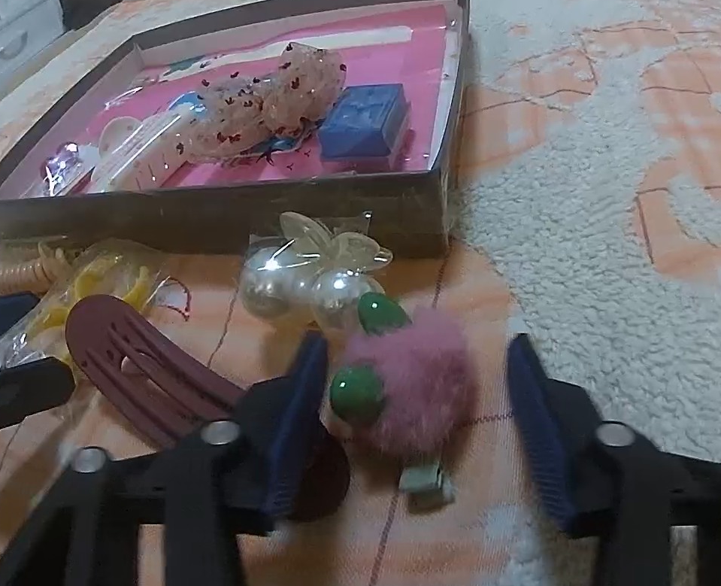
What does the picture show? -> A gripper's jaws are around a fluffy pink pom-pom clip on an orange and white cloth, with other hair accessories and an open-topped box of small items nearby.
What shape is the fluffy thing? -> It is roughly round, like a ball.
In terms of distance from the camera, does the point at 279,52 exceed the point at 664,201? -> yes
Which is farther out, the point at 680,193 or the pink pom-pom clip @ 415,399? -> the point at 680,193
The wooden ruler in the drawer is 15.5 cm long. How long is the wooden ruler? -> 15.5 cm
